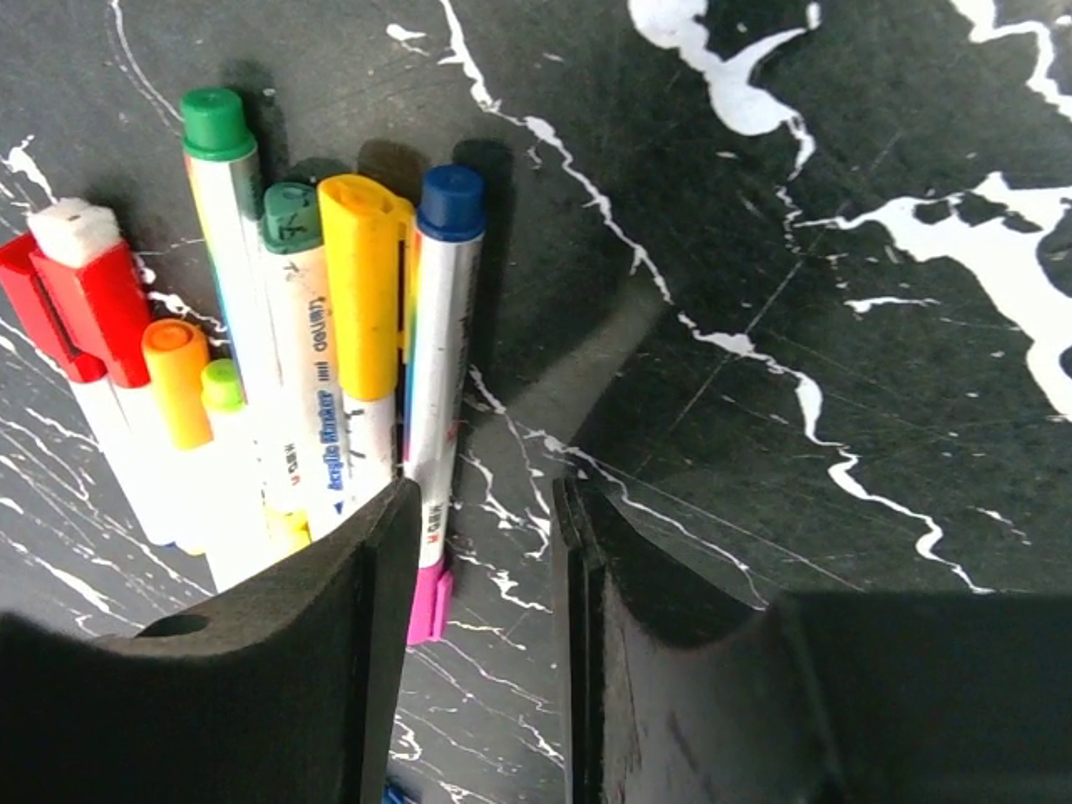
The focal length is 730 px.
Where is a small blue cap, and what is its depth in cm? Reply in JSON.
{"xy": [451, 205], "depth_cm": 10.6}
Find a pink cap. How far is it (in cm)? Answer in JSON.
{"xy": [436, 578], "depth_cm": 18.3}
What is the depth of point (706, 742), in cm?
5.4
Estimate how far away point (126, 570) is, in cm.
26.0
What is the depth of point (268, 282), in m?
0.123
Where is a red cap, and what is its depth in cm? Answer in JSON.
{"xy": [12, 263], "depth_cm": 13.7}
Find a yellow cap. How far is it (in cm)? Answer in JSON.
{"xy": [175, 342], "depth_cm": 14.7}
